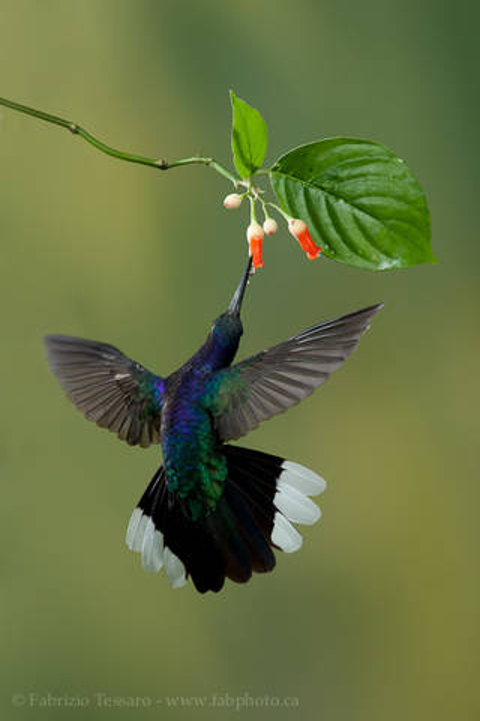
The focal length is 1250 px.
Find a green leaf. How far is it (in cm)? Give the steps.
Position in the image: (356, 203)
Edges: (282, 156), (435, 260)
Apparent size = √((435 − 282)² + (260 − 156)²) = 185 px
True size ≈ 7.5 cm
Depth = focal length × true size / apparent size = 1250 × 7.5 / 185 = 50.7 cm
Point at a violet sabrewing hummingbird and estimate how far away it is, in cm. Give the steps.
Position in the image: (195, 434)
Edges: (216, 591), (249, 260)
Apparent size = √((249 − 216)² + (591 − 260)²) = 333 px
True size ≈ 14.3 cm
Depth = focal length × true size / apparent size = 1250 × 14.3 / 333 = 53.7 cm
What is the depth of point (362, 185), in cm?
50.6
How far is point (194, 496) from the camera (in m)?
0.534
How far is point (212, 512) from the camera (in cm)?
53.8
